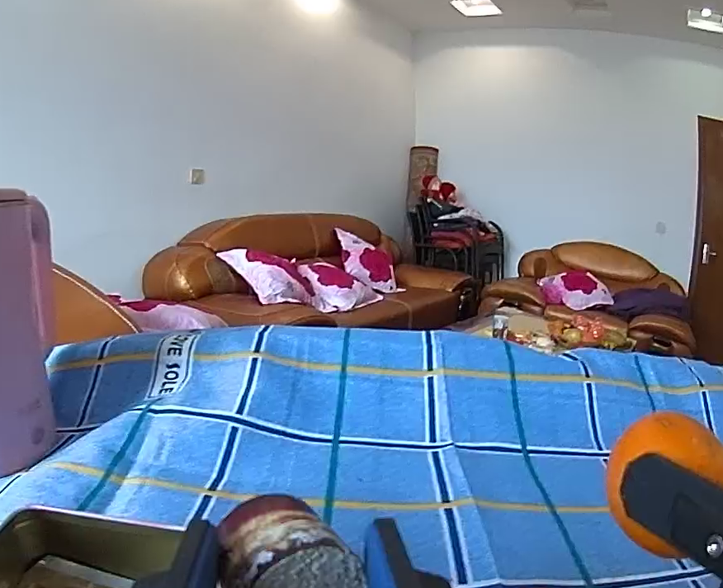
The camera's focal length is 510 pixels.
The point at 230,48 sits 277.3cm from the camera.
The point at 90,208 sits 216.7cm from the camera.
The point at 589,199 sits 391.1cm from the camera.
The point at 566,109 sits 393.9cm from the camera.
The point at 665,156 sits 355.4cm from the camera.
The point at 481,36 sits 422.9cm from the camera.
